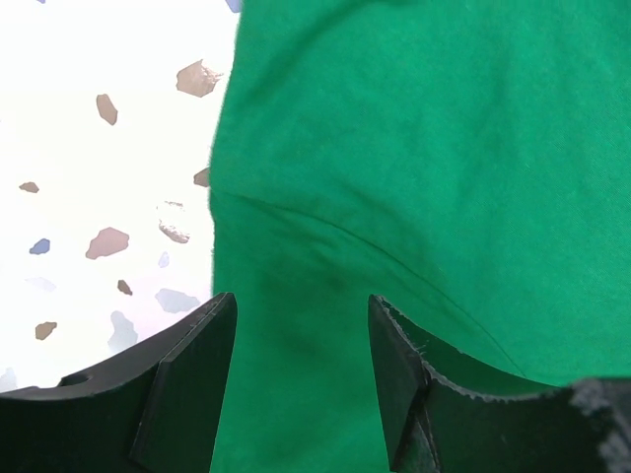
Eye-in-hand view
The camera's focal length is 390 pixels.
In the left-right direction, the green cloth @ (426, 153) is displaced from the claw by 5.4cm to the right.
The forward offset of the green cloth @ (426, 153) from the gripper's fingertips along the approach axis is 5.8cm.
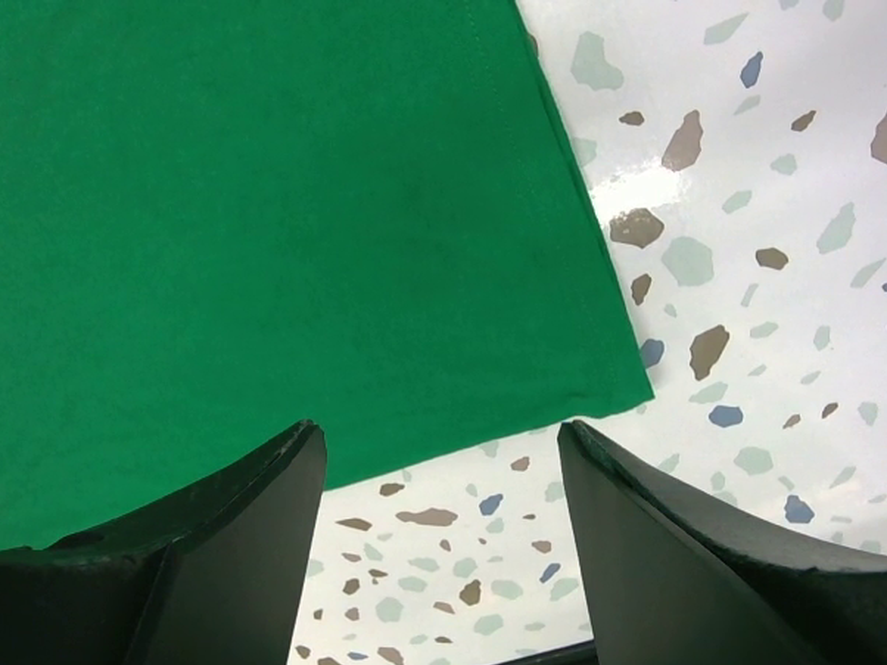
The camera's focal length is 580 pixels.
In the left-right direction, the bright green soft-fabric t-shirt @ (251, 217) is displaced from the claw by 7.7cm to the left.
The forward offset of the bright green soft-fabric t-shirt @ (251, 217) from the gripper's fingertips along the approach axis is 11.2cm.
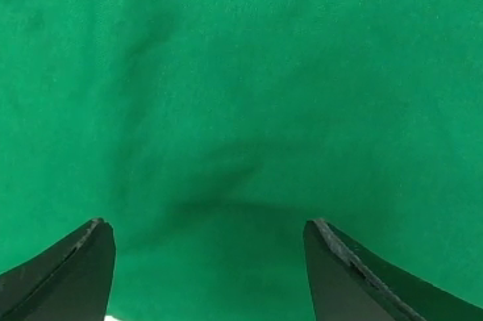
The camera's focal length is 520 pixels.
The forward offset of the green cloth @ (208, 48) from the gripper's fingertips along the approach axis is 5.2cm.
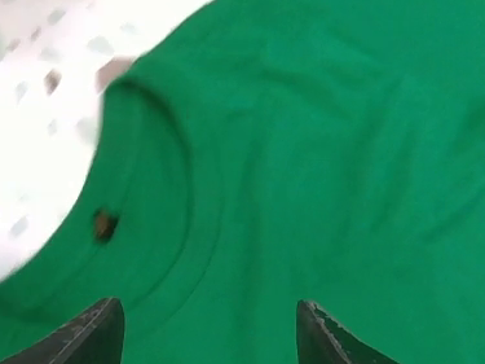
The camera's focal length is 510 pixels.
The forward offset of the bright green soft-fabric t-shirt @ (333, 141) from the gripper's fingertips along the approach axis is 17.7cm.
